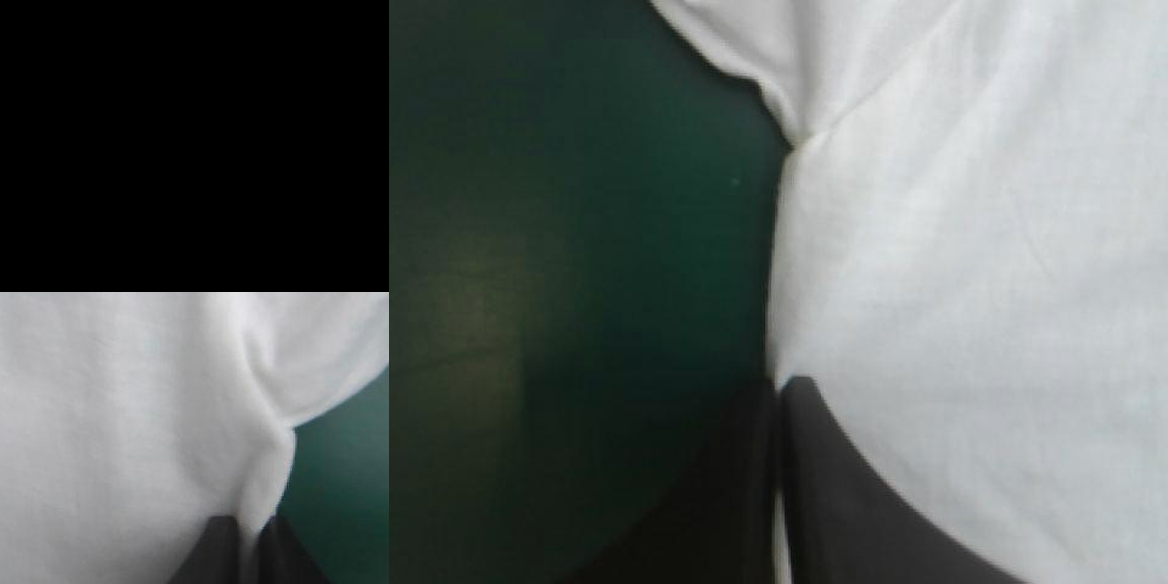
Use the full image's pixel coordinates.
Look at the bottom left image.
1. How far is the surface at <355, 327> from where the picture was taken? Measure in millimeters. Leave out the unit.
102
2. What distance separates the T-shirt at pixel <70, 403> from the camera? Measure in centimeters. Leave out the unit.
11
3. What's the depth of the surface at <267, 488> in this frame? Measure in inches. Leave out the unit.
4
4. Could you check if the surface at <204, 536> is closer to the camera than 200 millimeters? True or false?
True
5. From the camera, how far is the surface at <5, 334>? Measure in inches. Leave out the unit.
4
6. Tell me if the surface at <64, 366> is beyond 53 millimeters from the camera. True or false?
True
